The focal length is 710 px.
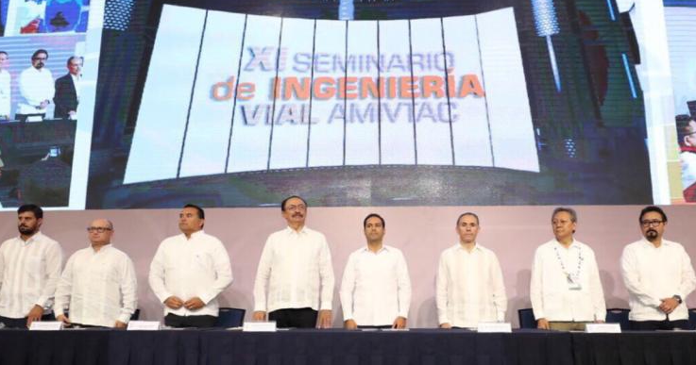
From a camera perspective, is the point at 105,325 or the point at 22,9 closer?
the point at 105,325

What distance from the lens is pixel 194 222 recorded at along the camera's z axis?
4.47 m

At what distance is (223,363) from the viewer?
3141 millimetres

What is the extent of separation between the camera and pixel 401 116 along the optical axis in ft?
17.8

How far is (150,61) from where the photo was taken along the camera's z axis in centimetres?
562

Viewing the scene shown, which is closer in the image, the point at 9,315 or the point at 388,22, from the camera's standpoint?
the point at 9,315

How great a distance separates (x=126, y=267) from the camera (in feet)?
15.0

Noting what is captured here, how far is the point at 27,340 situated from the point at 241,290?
7.52 feet

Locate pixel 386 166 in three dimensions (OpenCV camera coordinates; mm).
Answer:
(294, -122, 5370)

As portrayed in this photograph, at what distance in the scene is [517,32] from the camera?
553 cm

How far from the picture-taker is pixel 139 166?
5.45 meters

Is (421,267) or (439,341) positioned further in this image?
(421,267)

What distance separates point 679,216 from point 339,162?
2.57 meters

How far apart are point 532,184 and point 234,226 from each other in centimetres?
228

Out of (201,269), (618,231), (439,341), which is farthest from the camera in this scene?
(618,231)

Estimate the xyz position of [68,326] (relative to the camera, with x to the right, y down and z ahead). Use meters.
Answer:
(-1.57, 0.81, 3.97)

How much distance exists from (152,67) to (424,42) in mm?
2159

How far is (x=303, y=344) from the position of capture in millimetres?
3120

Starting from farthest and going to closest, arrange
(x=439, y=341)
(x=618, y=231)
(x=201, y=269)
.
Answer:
(x=618, y=231) → (x=201, y=269) → (x=439, y=341)

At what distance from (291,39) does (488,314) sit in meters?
2.65

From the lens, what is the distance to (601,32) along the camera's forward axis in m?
5.49

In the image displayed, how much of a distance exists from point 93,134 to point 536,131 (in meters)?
3.43

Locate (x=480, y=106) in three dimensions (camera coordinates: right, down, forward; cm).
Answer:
(101, -58, 540)
